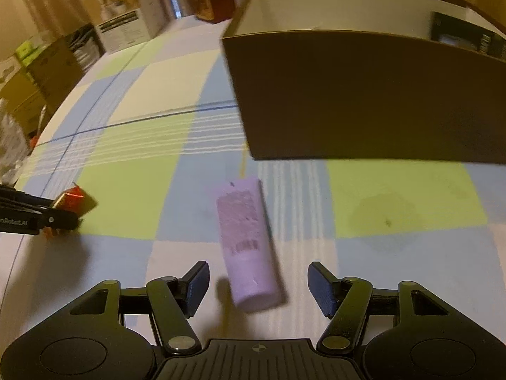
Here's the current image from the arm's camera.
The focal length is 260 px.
- Does the box at column 125, row 12 appear somewhere other than left of the photo's centre?
= no
- Which half of the frame is the better place to drop a tool that must not touch the box at column 125, row 12, left or right?
= right
